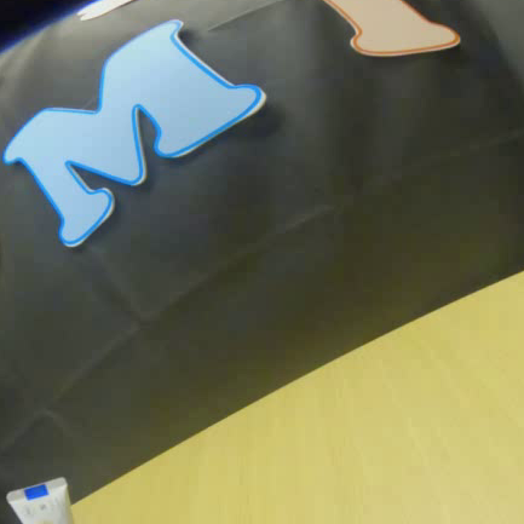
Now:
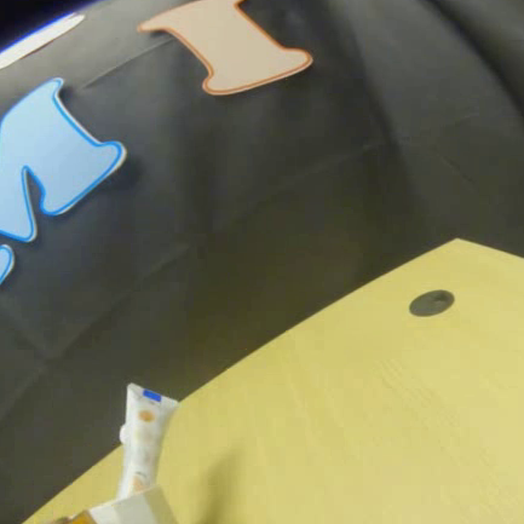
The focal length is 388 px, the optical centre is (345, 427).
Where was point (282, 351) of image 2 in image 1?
[425, 336]
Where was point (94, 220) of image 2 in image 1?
[219, 168]
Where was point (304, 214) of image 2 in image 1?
[458, 191]
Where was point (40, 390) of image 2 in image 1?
[128, 352]
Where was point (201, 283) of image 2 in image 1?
[339, 251]
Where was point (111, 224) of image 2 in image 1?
[241, 173]
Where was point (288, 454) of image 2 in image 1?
[454, 452]
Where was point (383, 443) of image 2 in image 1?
out of view
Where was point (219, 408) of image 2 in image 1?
[351, 391]
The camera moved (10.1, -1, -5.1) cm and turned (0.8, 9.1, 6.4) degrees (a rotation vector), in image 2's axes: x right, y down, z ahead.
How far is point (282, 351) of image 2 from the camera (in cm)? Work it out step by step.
Same point in image 1: (425, 336)
Lens distortion: too large to triangulate
Depth ≈ 54.7 cm
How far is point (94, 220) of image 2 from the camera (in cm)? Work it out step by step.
Same point in image 1: (219, 168)
Lens distortion: too large to triangulate
Depth ≈ 38.4 cm
